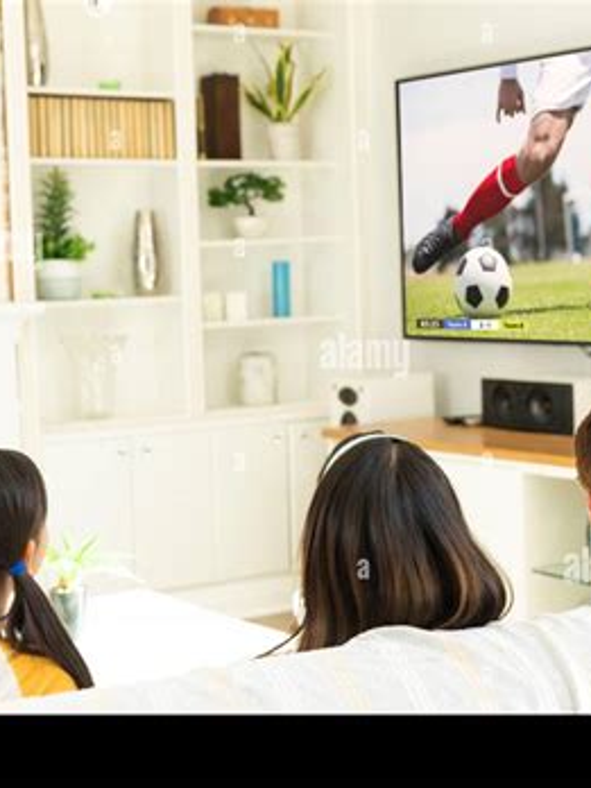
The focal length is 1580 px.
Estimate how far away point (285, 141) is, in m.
6.387
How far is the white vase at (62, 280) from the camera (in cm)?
581.6
